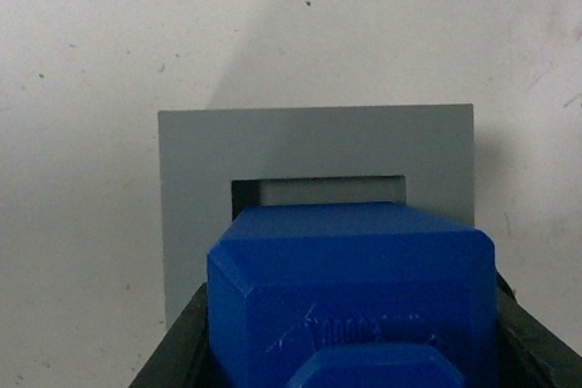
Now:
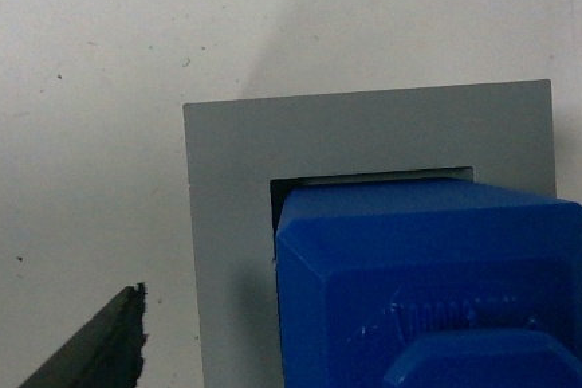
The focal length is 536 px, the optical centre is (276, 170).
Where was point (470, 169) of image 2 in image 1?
[403, 179]
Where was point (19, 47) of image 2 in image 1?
[3, 46]
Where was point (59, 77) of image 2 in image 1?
[41, 75]
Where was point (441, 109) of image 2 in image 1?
[381, 126]
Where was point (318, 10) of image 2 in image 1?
[284, 26]
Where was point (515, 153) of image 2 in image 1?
[442, 166]
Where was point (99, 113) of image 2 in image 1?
[78, 111]
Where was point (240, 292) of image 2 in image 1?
[202, 277]
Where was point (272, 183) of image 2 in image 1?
[234, 184]
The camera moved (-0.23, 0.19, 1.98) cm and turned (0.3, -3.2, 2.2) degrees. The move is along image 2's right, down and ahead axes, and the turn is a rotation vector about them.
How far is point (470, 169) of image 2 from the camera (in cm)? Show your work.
Same point in image 1: (403, 179)
Lens distortion: small
Without the rotation = (403, 179) rotated by (-0.3, 3.2, -2.2) degrees = (435, 176)
Disparity in x = 435 - 470 = -35 px
Pixels from centre = 435 - 276 = 159 px
Depth = (focal length * move right - pixels from centre * move ahead) / disparity = (536 * (-0.23) - 159 * 1.98) / (-35) = (-123.28 - 314.82) / (-35) = -438.1 / (-35) = 12.5 cm
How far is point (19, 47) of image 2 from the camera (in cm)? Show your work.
Same point in image 1: (3, 46)
Lens distortion: small
Without the rotation = (3, 46) rotated by (-0.3, 3.2, -2.2) degrees = (36, 62)
Disparity in x = 36 - 19 = 17 px
Pixels from centre = 36 - 276 = -240 px
Depth = (focal length * move right - pixels from centre * move ahead) / disparity = (536 * (-0.23) - (-240) * 1.98) / 17 = (-123.28 - (-475.2)) / 17 = 351.92 / 17 = 20.7 cm
